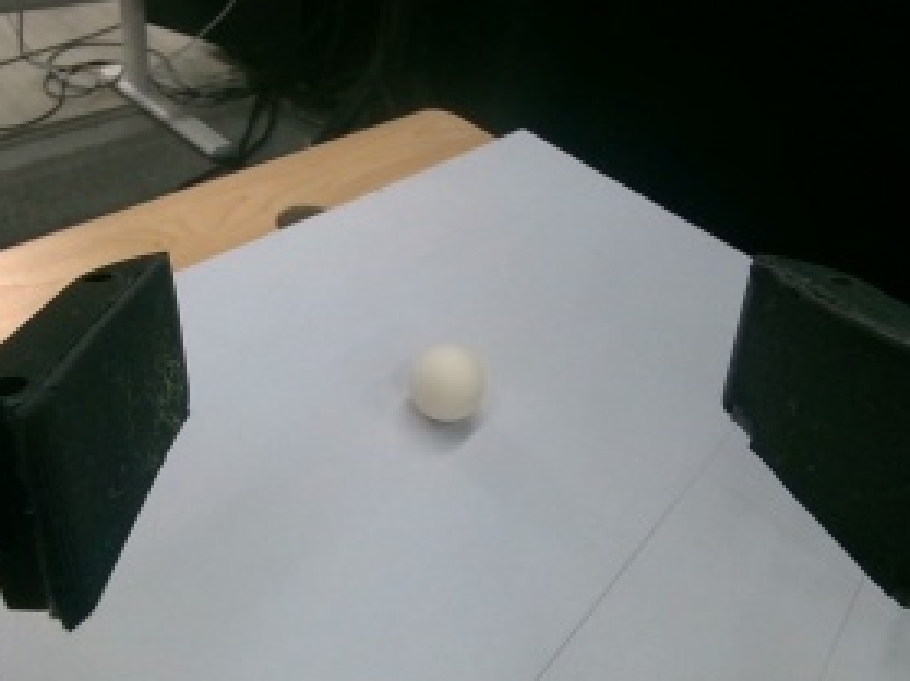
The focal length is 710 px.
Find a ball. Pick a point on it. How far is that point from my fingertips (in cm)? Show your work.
Where the fingertips would meet: at (442, 326), depth ≈ 10.8 cm
Ball: at (450, 384), depth ≈ 36.0 cm
Ahead = object depth − fingertip depth = 36.0 − 10.8 = 25.2 cm
Right of the fingertips ≈ 1.5 cm
Down from the fingertips ≈ 1.9 cm
Distance = √(ahead² + right² + down²) = √(25.2² + 1.5² + 1.9²) = 25.3 cm
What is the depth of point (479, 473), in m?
0.364
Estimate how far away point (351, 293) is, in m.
0.448
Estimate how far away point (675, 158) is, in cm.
120.9
